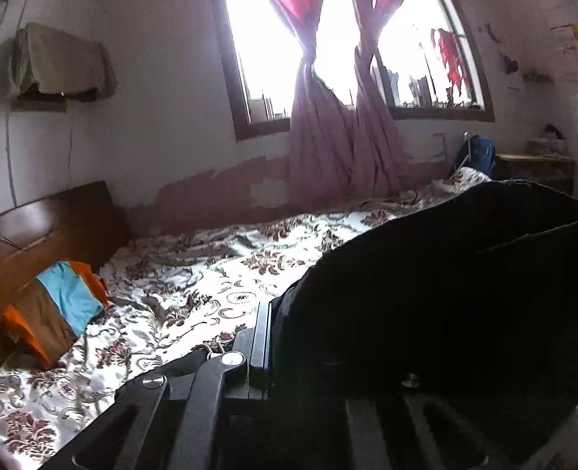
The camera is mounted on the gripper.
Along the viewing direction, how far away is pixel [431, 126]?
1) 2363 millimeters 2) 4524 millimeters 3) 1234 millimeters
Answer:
3) 1234 millimeters
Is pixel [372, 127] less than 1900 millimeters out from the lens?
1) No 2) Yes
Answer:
2) Yes
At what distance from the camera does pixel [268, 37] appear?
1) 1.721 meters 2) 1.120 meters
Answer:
2) 1.120 meters
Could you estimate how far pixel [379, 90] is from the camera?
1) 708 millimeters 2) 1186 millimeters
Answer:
2) 1186 millimeters
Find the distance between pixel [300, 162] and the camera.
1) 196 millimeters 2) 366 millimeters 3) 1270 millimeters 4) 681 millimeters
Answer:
3) 1270 millimeters
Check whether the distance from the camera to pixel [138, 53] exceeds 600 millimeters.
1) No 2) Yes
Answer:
2) Yes
